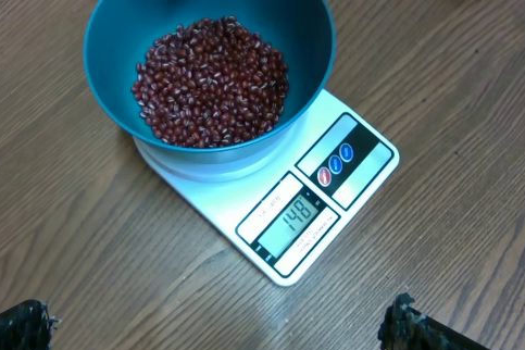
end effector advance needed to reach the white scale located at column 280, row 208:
7.0 in.
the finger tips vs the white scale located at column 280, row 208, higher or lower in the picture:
Lower.
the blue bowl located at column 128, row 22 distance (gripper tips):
10.0 in.
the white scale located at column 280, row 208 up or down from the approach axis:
Down.
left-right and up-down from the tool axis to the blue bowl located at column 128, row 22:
2.8 in to the left; 2.9 in up.
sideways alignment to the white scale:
1.9 in to the right.
